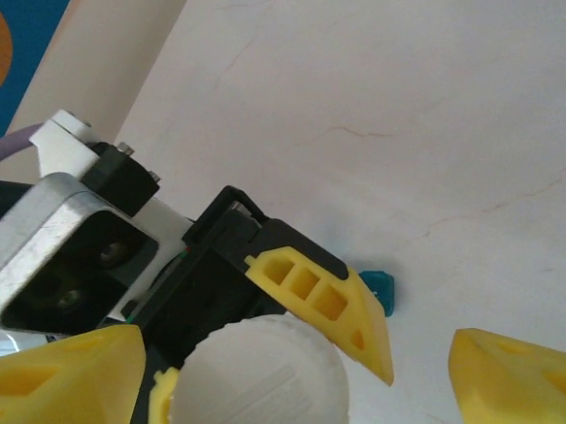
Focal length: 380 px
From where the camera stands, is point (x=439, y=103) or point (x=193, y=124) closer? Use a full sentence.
From the camera's viewpoint, the closer of point (x=439, y=103) and point (x=193, y=124) is point (x=439, y=103).

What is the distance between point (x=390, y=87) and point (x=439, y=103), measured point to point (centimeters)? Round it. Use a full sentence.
The real-world distance between point (x=390, y=87) and point (x=439, y=103) is approximately 6 centimetres.

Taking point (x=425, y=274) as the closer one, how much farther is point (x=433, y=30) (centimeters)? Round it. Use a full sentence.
Along the optical axis, point (x=433, y=30) is offset behind point (x=425, y=274) by 5 centimetres.

